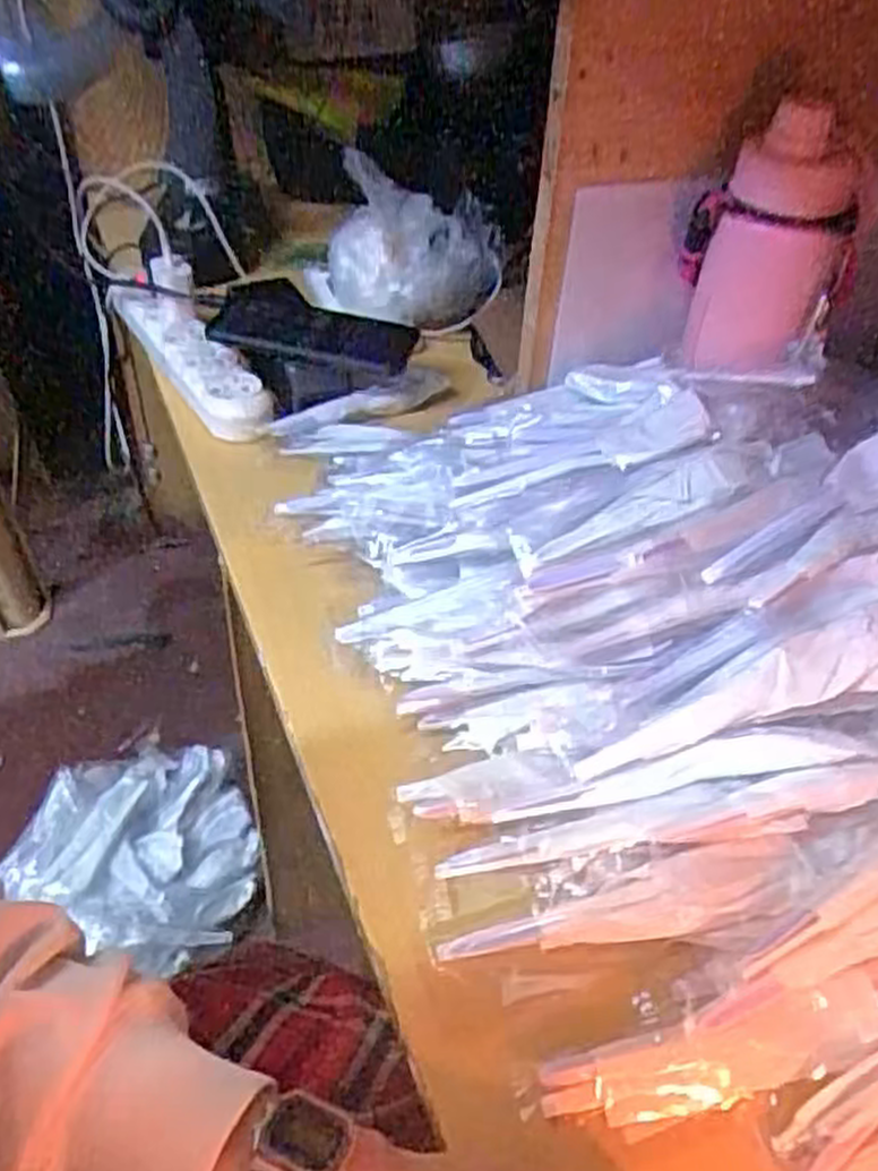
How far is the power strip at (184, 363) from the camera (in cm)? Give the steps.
Opposite edges: (136, 289), (258, 437)
Actual size ~ 16.1 cm
Size in the image = sqrt((258 - 136)**2 + (437 - 289)**2) = 192 px
Focal length ~ 910 px
Depth = focal length * actual size / size in the image = 910 * 16.1 / 192 = 76.3 cm
